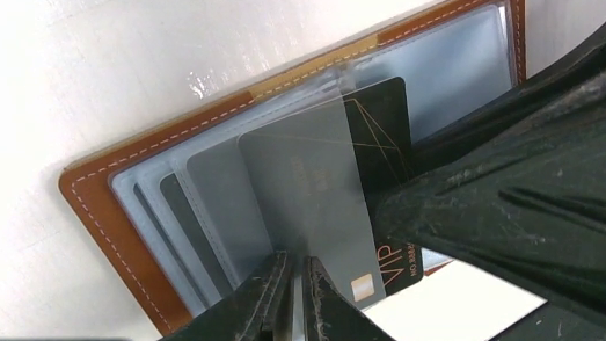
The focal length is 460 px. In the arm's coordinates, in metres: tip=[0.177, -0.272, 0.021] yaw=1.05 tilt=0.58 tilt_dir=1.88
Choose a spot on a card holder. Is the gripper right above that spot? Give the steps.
Card holder: pixel (457, 52)
Where the gripper would land: (281, 241)
Gap right in the picture: about 0.061 m
Gap up in the picture: about 0.061 m
Picture right, in the arm's axes = (cos(yaw), sin(yaw)) = (cos(1.05), sin(1.05)) = (0.498, 0.867)
Picture up, in the arm's axes = (-sin(yaw), cos(yaw)) = (-0.867, 0.498)
Move = gap right * picture right + gap up * picture up = 0.061 * (0.498, 0.867) + 0.061 * (-0.867, 0.498) = (-0.023, 0.083) m
Goal = tip + move = (0.177, -0.272) + (-0.023, 0.083) = (0.154, -0.189) m
Length of the move = sqrt((-0.023)^2 + 0.083^2) = 0.086 m
Lined up (within 0.02 m)? 0.086 >= 0.02, so no
